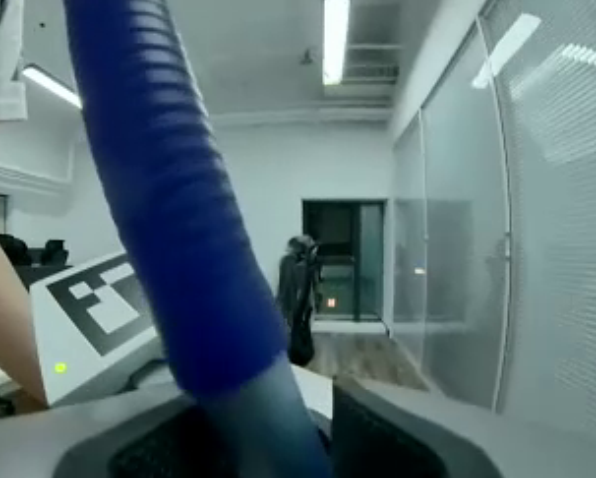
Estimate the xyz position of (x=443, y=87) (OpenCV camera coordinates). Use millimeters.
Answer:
(1241, -1264, 2214)

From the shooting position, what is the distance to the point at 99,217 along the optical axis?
450.7 centimetres

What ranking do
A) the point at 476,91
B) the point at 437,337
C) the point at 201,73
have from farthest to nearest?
the point at 201,73, the point at 437,337, the point at 476,91

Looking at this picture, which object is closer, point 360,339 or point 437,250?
point 437,250

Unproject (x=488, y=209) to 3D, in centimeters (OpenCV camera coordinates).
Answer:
(116.1, -17.4, 164.4)

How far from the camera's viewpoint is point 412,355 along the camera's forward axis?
3109 millimetres

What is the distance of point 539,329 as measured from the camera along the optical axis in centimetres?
113.8

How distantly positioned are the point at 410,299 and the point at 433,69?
2.446 meters

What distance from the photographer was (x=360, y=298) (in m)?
4.802

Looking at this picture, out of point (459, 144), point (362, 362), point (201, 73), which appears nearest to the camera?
point (459, 144)

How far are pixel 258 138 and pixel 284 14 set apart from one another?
1931mm

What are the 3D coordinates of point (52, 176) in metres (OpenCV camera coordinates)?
(-4.280, -1.093, 4.143)

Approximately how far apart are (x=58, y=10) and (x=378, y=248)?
5.461 metres

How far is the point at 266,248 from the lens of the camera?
15.101ft

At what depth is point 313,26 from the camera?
322.5cm

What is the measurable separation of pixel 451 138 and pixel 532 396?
1851mm

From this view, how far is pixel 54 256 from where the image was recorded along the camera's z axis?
389.0 centimetres

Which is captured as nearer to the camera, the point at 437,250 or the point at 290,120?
the point at 437,250

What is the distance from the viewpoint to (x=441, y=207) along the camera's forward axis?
2444mm

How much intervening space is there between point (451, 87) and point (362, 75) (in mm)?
2025

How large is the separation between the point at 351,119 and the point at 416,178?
163.1 cm

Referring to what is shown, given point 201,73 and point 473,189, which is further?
point 201,73

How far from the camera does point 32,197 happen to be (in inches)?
159.63
